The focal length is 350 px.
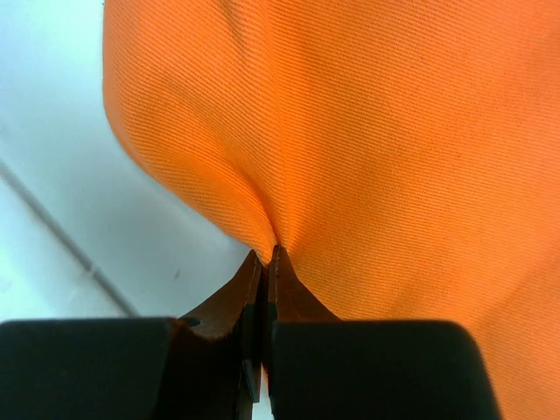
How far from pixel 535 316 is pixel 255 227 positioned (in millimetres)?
134

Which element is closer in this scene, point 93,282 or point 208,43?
point 208,43

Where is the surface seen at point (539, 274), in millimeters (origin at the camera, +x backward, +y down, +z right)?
(-155, 28, 116)

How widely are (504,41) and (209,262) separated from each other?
15.5 centimetres

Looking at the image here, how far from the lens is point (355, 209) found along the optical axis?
14.8 centimetres

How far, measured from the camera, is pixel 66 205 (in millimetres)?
154

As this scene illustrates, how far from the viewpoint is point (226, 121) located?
0.426 feet

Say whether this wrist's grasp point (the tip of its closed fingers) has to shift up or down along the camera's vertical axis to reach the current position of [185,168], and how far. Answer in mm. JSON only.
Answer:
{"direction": "up", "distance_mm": 36}

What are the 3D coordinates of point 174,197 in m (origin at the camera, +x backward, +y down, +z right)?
(-0.156, -0.007, -0.048)

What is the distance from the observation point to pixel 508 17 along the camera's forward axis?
137mm

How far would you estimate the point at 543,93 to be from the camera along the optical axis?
0.465 feet

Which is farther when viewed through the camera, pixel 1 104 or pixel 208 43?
pixel 1 104

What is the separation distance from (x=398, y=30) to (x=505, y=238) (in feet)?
0.33

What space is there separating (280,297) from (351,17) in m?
0.11

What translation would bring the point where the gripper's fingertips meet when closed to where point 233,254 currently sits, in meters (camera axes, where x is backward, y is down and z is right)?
(-0.008, 0.000, -0.017)

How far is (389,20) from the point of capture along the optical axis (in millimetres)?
136

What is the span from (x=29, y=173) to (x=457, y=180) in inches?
7.41

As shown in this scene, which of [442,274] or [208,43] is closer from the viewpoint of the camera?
[208,43]

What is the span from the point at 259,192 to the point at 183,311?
70 millimetres

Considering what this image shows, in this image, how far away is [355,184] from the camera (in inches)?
5.82

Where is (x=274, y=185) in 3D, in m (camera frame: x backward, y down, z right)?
(-0.137, -0.011, -0.003)

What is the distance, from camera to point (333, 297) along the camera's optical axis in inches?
5.91

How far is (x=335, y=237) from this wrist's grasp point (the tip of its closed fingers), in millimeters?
30

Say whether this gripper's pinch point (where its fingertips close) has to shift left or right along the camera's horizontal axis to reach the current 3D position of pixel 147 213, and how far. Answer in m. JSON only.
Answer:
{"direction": "left", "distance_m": 0.056}

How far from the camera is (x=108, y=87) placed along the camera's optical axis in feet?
0.44
